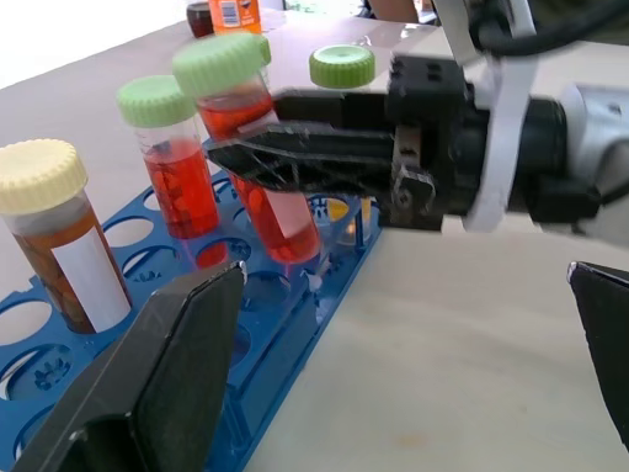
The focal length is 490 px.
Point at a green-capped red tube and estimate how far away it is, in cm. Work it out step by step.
Pixel: (168, 160)
Endpoints: (144, 77), (207, 233)
Apparent size = sqrt((207 - 144)^2 + (233 - 77)^2) = 168 px
Real size ≈ 8.0 cm
Depth = focal length * real size / apparent size = 490 * 8.0 / 168 = 23.3 cm
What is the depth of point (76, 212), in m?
0.173
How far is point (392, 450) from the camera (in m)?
0.213
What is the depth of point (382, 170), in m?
0.187
